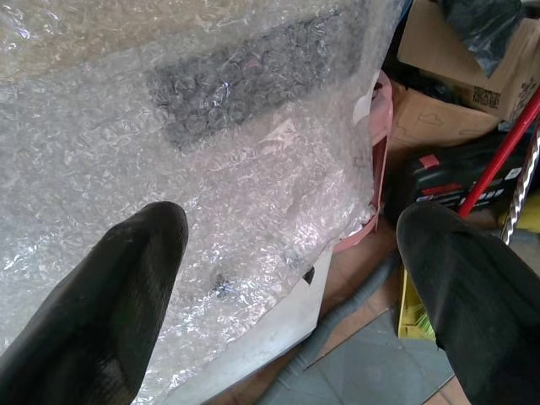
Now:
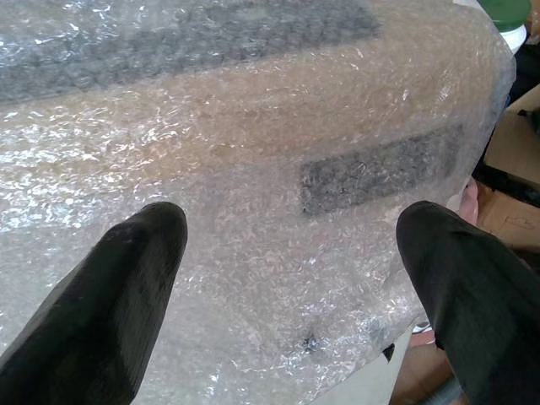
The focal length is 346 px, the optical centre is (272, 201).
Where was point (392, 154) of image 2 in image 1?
[275, 46]
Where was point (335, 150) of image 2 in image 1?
[187, 44]
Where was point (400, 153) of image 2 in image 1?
[286, 44]
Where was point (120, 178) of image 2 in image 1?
out of view
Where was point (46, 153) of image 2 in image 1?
out of view
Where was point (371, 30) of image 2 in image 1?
out of view
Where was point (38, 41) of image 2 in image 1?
out of view
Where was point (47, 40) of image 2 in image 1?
out of view
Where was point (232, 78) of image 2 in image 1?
out of view
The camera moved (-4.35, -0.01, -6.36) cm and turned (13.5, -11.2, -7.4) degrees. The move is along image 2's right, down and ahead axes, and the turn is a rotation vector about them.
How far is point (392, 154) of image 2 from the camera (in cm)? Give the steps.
In image 1: (275, 46)
Lens distortion: small
Corrected for the turn = (275, 46) rotated by (-13.5, 11.2, 7.4) degrees = (355, 139)
Disparity in x = 355 - 392 = -37 px
Pixels from centre = 355 - 272 = 83 px
Depth = (focal length * move right - pixels from centre * move ahead) / disparity = (346 * (-4.35) - 83 * (-6.36)) / (-37) = (-1505.1 - (-527.88)) / (-37) = -977.22 / (-37) = 26.4 cm
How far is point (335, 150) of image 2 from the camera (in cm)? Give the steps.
In image 1: (187, 44)
Lens distortion: small
Corrected for the turn = (187, 44) rotated by (-13.5, 11.2, 7.4) degrees = (274, 132)
Disparity in x = 274 - 335 = -61 px
Pixels from centre = 274 - 272 = 2 px
Depth = (focal length * move right - pixels from centre * move ahead) / disparity = (346 * (-4.35) - 2 * (-6.36)) / (-61) = (-1505.1 - (-12.72)) / (-61) = -1492.38 / (-61) = 24.5 cm
